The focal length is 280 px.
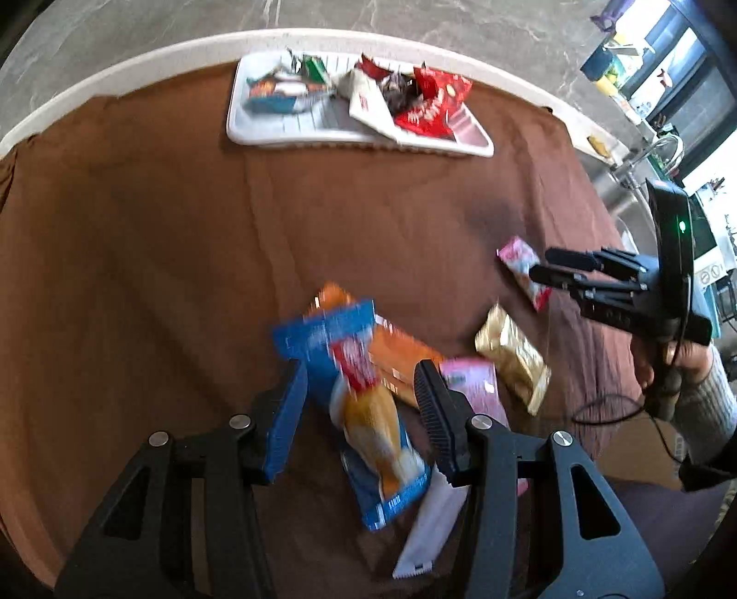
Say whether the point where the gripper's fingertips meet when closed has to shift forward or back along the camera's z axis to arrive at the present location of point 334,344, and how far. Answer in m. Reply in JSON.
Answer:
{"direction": "forward", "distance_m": 0.031}

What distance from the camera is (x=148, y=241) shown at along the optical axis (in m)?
0.179

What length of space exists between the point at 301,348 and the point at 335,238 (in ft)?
0.331

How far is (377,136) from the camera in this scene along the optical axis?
240 millimetres

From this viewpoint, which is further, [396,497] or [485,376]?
[485,376]

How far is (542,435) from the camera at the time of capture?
213mm

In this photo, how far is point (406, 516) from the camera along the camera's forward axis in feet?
0.539

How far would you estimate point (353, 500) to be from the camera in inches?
6.35

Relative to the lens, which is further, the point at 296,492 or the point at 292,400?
the point at 296,492

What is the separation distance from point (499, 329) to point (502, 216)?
141 mm

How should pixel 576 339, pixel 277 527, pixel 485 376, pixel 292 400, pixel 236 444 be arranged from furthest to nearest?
pixel 576 339
pixel 485 376
pixel 277 527
pixel 292 400
pixel 236 444

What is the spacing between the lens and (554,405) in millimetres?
228

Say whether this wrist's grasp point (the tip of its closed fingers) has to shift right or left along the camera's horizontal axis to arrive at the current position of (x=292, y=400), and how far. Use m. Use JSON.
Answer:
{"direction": "left", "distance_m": 0.024}

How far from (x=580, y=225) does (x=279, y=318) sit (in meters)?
0.457

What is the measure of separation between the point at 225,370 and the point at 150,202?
0.533ft

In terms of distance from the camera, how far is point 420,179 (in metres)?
0.269

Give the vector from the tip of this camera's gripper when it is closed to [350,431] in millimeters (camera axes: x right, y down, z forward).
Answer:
(-7, 46, 25)

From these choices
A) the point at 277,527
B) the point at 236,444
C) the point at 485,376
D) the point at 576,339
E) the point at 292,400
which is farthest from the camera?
the point at 576,339

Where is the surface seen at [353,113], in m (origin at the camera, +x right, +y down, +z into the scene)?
(-0.008, -0.157, 0.206)

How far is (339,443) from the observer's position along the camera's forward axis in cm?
17.4

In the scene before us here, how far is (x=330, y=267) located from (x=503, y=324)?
0.157 meters

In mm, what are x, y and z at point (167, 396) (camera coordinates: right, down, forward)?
(-135, 70, 153)

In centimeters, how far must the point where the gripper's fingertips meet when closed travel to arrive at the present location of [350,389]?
3.2

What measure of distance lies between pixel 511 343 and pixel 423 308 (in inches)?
3.38

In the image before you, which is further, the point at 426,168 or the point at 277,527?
the point at 426,168

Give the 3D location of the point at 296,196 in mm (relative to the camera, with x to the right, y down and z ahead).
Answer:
(-56, -84, 225)

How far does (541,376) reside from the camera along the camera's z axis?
214 mm
